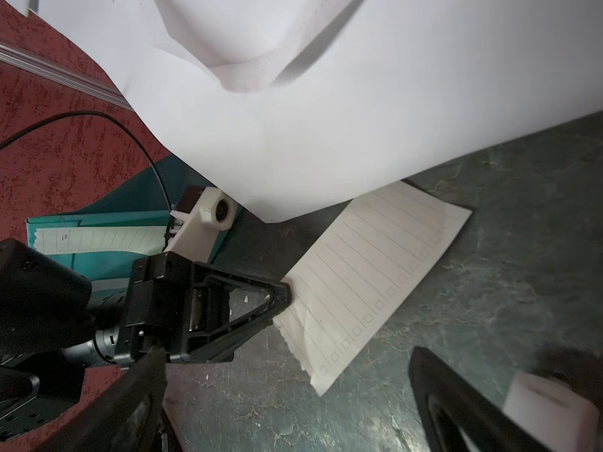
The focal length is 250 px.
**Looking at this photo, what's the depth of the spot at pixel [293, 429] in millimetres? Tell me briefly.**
237 mm.

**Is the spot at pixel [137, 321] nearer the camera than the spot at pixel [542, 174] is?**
no

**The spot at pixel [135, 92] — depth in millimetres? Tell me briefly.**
Roughly 172 mm.

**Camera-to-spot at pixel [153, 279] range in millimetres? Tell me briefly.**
The depth is 170 mm.

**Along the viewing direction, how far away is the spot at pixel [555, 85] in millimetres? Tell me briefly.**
Maybe 103 mm.

